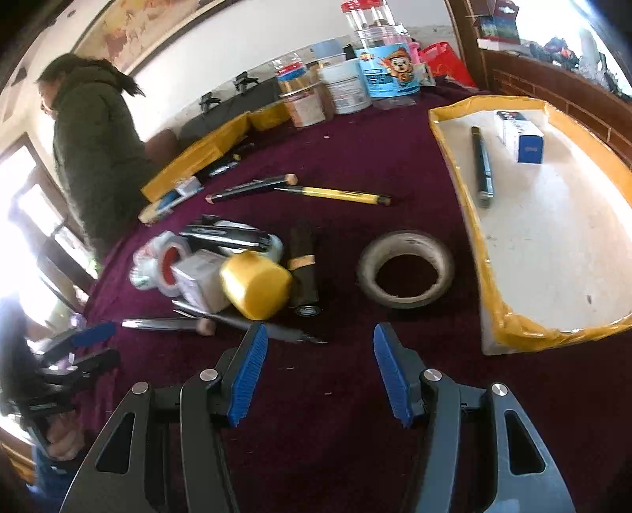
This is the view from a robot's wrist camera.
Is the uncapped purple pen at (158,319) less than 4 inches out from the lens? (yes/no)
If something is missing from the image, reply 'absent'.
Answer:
absent
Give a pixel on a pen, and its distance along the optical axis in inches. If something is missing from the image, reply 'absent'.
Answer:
(482,166), 6.6 inches
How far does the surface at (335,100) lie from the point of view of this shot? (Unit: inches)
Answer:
Its depth is about 15.1 inches.
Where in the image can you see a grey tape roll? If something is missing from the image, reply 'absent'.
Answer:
(407,268)
